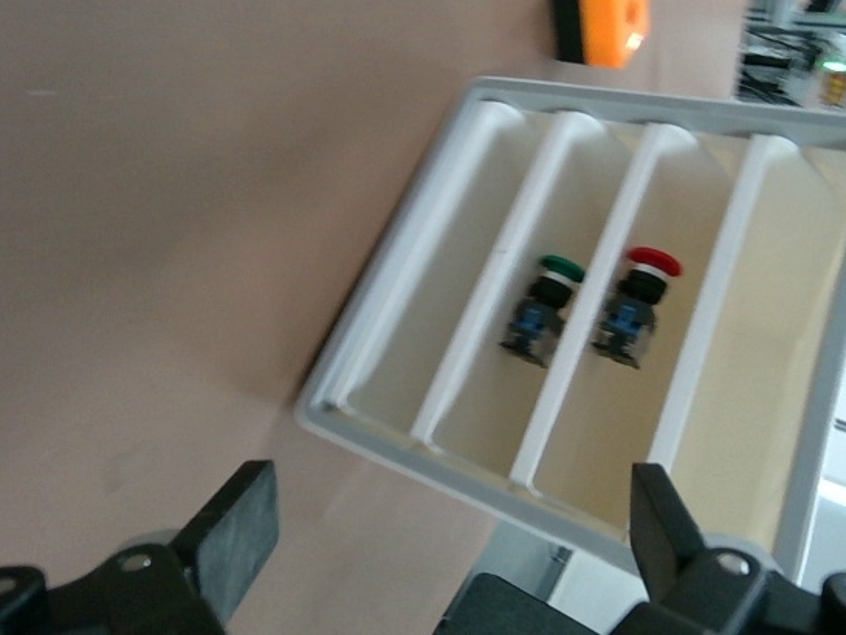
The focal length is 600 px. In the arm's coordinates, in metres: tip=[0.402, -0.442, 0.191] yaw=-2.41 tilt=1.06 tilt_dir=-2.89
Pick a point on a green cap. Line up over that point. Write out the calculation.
Green cap: at (544, 308)
Where the gripper would land: (74, 302)
Offset right in the image: about 0.241 m
Offset up in the image: about -0.102 m
Image right, in the arm's axes = (cos(yaw), sin(yaw)) = (cos(-2.41), sin(-2.41)) = (-0.744, -0.668)
Image up, in the arm's axes = (-sin(yaw), cos(yaw)) = (0.668, -0.744)
Move = offset right * image right + offset up * image up = 0.241 * (-0.744, -0.668) + (-0.102) * (0.668, -0.744) = (-0.247, -0.085) m
Target = tip + move = (0.402, -0.442) + (-0.247, -0.085) = (0.155, -0.527) m
Length of the move = sqrt((-0.247)^2 + (-0.085)^2) = 0.261 m
Already lined up (within 0.02 m)? 0.261 >= 0.02, so no
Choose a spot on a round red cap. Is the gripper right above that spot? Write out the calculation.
Round red cap: at (656, 260)
Where the gripper would land: (74, 302)
Offset right in the image: about 0.274 m
Offset up in the image: about -0.060 m, after correcting for the viewing angle (in raw pixels, the point is above the landing spot)
Image right, in the arm's axes = (cos(yaw), sin(yaw)) = (cos(-2.41), sin(-2.41)) = (-0.744, -0.668)
Image up, in the arm's axes = (-sin(yaw), cos(yaw)) = (0.668, -0.744)
Move = offset right * image right + offset up * image up = 0.274 * (-0.744, -0.668) + (-0.060) * (0.668, -0.744) = (-0.244, -0.138) m
Target = tip + move = (0.402, -0.442) + (-0.244, -0.138) = (0.158, -0.580) m
Length of the move = sqrt((-0.244)^2 + (-0.138)^2) = 0.280 m
Lined up (within 0.02 m)? 0.280 >= 0.02, so no
